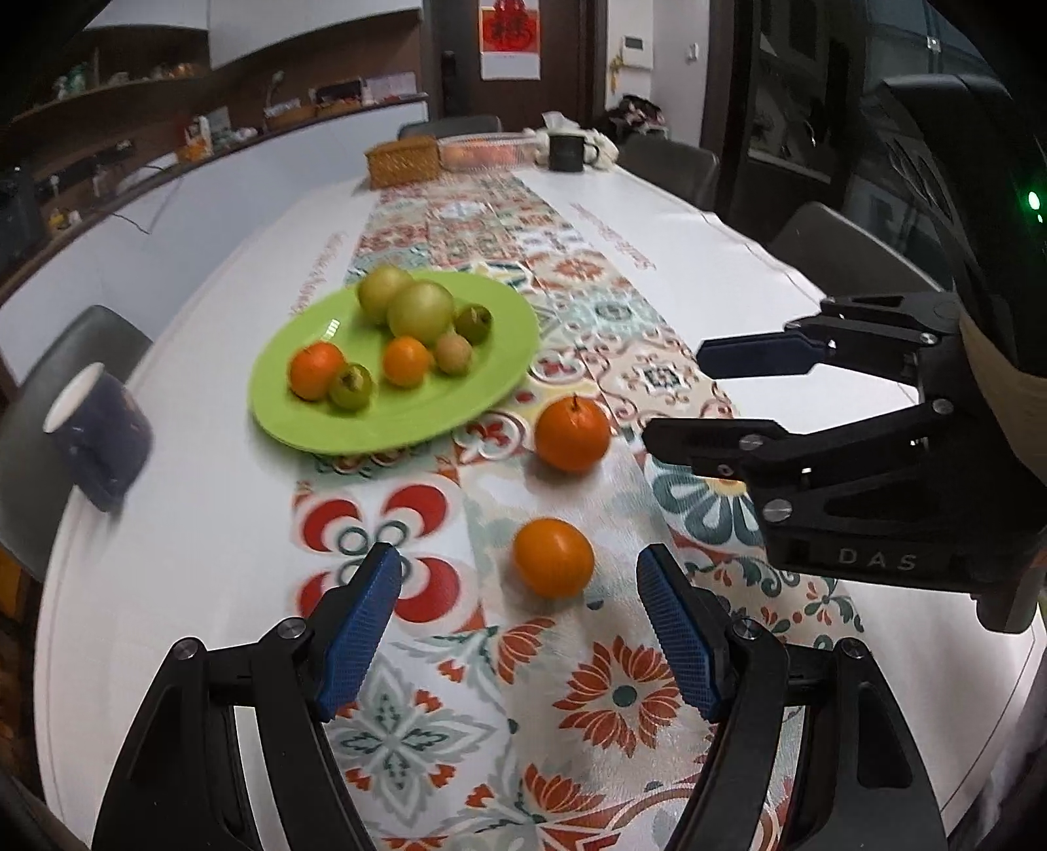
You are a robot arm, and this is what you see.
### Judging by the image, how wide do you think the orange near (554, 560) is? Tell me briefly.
The span of the orange near (554, 560) from edge to edge is 34 millimetres.

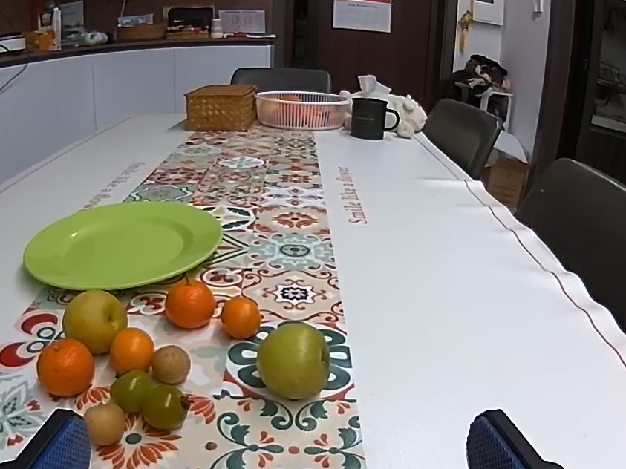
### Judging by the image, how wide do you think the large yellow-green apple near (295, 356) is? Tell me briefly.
The span of the large yellow-green apple near (295, 356) from edge to edge is 46 millimetres.

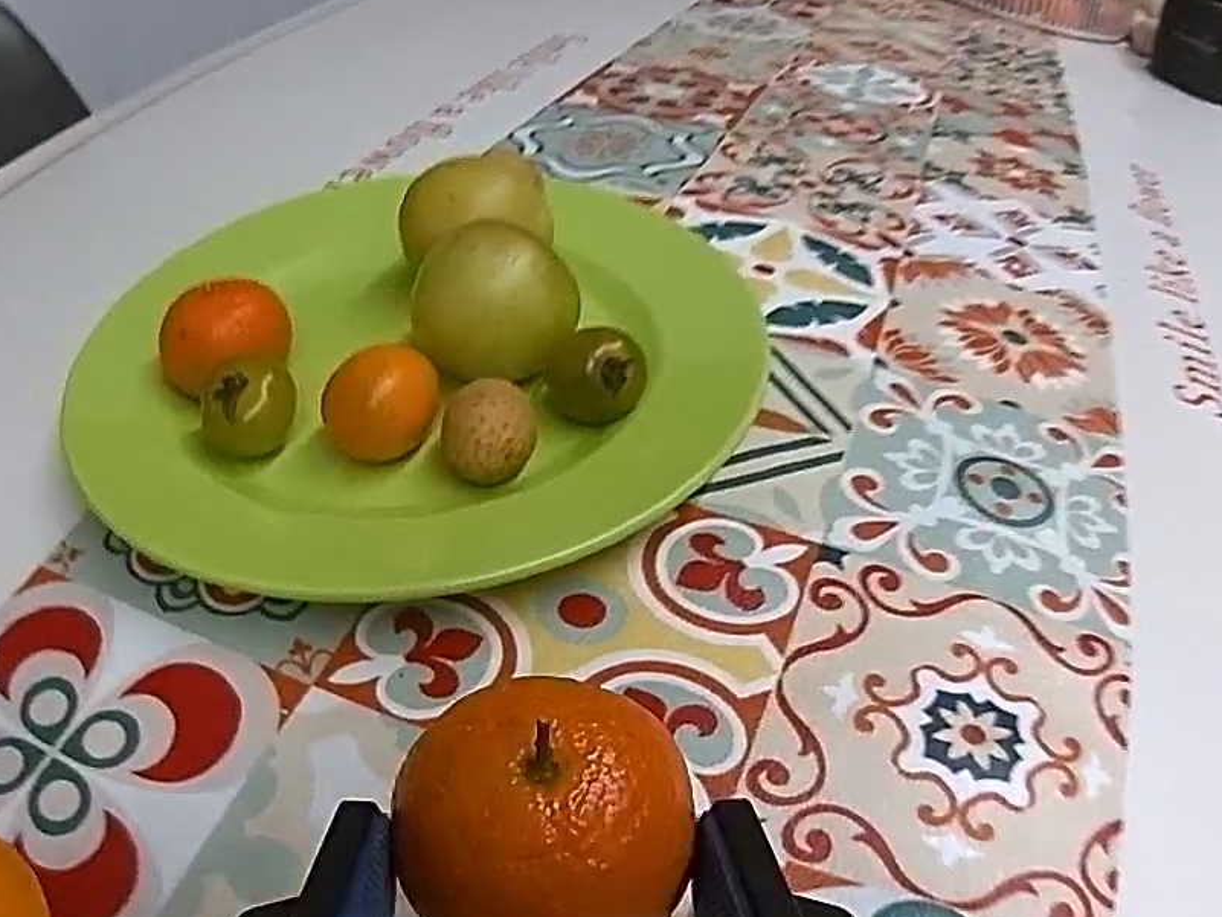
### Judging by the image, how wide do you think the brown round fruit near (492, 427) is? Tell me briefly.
The span of the brown round fruit near (492, 427) from edge to edge is 25 millimetres.

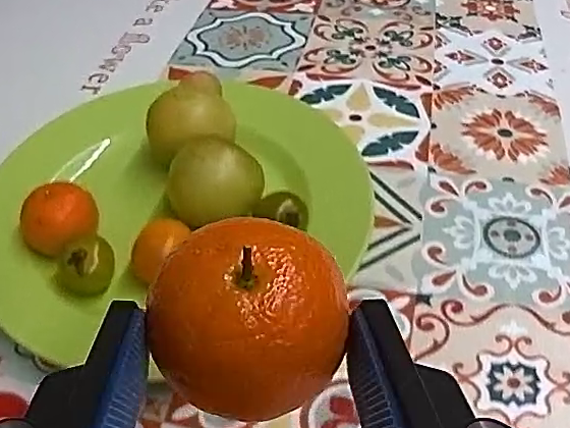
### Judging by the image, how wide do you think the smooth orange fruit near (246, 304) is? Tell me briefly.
The span of the smooth orange fruit near (246, 304) from edge to edge is 39 millimetres.

